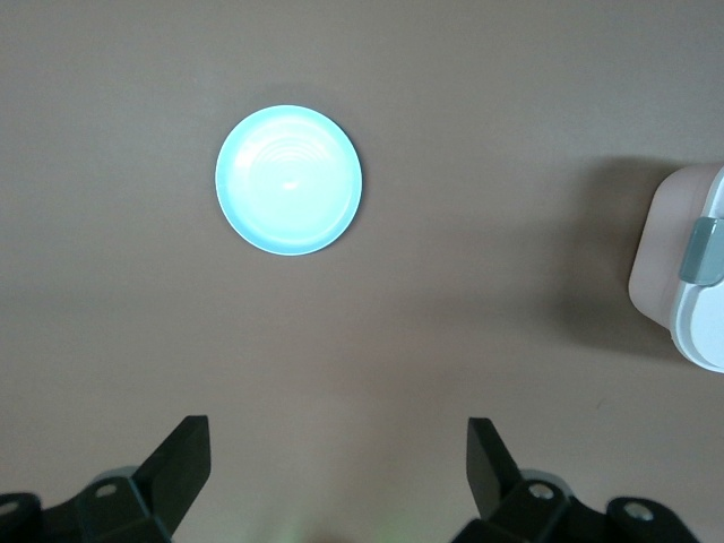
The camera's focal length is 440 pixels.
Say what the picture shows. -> The picture shows a gripper's view of a plain grey surface with a round light blue dish and part of a white clip-lid container on it.
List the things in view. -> Round light blue dish, white container with a clip, black gripper jaws
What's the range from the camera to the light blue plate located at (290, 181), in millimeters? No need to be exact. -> 560
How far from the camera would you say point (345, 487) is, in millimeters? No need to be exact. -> 660
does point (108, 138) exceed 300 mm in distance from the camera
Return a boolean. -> true
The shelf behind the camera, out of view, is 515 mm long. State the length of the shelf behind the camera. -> The shelf behind the camera is 515 mm long.
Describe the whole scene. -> A round, light blue dish sits on a plain greyish surface, and a white container with a grey-blue clip is partly in view at the right edge. The two black jaws of a gripper reach in from the bottom corners. Soft shadows fall beside the container and the dish.
